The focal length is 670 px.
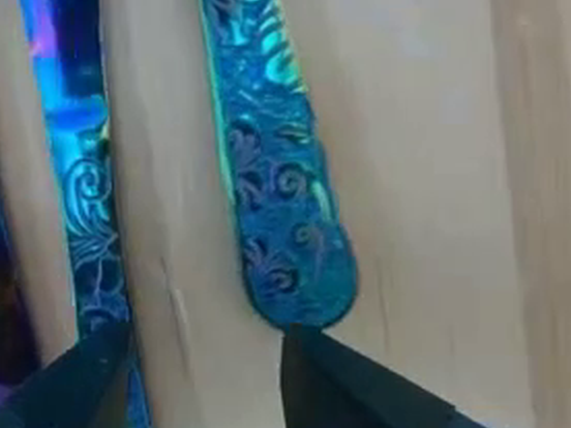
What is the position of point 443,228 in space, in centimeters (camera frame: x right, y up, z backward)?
(2.5, -0.3, -11.9)

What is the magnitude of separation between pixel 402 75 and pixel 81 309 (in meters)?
0.07

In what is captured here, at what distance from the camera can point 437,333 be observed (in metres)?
0.12

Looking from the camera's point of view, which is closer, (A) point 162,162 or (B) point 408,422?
(B) point 408,422

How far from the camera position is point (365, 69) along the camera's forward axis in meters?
0.12

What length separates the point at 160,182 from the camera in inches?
4.59

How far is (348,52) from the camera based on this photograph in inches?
4.61

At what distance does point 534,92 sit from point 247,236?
52 millimetres

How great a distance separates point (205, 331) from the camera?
0.388 ft

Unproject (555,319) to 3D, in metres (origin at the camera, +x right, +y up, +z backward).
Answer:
(0.043, -0.018, -0.121)

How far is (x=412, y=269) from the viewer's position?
119 millimetres

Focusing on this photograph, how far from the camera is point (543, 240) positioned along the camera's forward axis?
4.74 inches

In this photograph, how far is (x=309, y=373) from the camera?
92 mm

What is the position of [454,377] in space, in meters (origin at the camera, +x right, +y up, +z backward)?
(0.028, -0.028, -0.121)

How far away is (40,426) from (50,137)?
0.06 m

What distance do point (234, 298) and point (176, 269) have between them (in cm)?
1.1

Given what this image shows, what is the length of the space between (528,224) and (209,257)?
5.3cm

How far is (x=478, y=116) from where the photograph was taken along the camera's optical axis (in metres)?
0.12

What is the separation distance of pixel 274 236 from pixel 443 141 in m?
0.03

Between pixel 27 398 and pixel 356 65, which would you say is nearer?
pixel 27 398

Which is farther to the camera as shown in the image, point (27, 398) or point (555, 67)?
point (555, 67)
